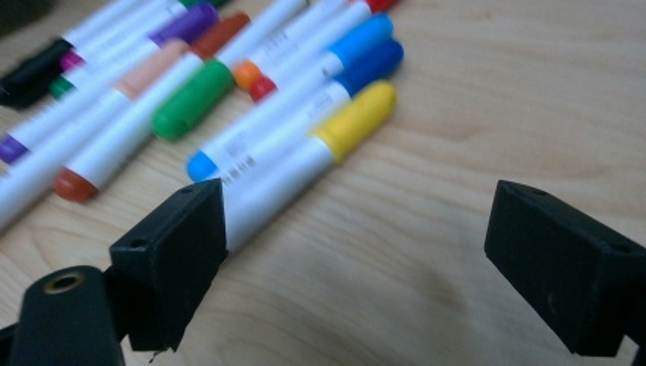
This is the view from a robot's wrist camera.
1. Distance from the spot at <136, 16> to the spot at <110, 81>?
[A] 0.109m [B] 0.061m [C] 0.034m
B
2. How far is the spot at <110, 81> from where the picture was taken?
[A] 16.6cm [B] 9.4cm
A
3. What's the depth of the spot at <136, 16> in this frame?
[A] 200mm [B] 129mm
A
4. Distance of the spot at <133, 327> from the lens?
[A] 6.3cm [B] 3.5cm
A
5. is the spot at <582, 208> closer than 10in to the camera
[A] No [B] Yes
B
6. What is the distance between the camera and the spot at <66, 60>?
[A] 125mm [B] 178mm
B
